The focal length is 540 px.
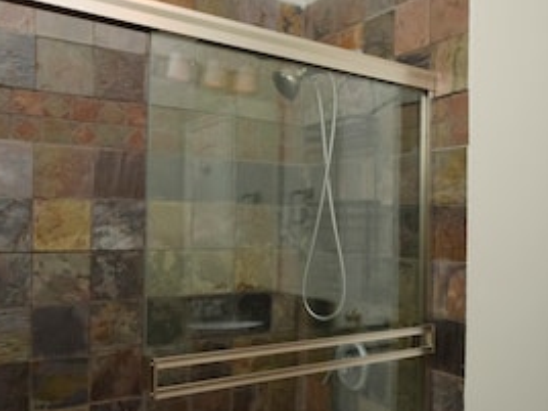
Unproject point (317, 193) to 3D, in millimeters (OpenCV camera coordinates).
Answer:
(135, -33, 1543)

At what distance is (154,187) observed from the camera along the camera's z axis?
131cm

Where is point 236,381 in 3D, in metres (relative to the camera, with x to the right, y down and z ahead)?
(-0.08, 0.44, 1.37)

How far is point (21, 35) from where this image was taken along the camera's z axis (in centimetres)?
177

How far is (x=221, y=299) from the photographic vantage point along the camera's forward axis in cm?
138

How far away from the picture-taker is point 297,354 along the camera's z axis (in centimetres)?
146

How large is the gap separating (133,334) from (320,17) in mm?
1316

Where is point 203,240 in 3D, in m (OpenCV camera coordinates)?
(-0.16, 0.09, 1.36)

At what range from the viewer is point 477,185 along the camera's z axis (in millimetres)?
1389

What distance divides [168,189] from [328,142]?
476mm

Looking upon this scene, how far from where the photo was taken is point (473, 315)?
1376 millimetres

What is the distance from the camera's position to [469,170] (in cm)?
139

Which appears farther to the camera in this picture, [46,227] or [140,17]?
[46,227]

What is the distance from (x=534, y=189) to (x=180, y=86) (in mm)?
993

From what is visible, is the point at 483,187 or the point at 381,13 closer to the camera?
the point at 483,187

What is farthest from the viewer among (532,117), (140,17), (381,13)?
(381,13)

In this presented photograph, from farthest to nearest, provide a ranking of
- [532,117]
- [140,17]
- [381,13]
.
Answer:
[381,13] > [532,117] > [140,17]

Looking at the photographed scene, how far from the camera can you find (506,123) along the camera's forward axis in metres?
1.43

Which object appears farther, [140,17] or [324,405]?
[324,405]

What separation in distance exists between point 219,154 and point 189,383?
0.55 metres

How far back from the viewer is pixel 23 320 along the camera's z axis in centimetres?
175

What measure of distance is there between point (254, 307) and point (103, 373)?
2.28ft

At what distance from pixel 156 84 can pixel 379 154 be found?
66 centimetres
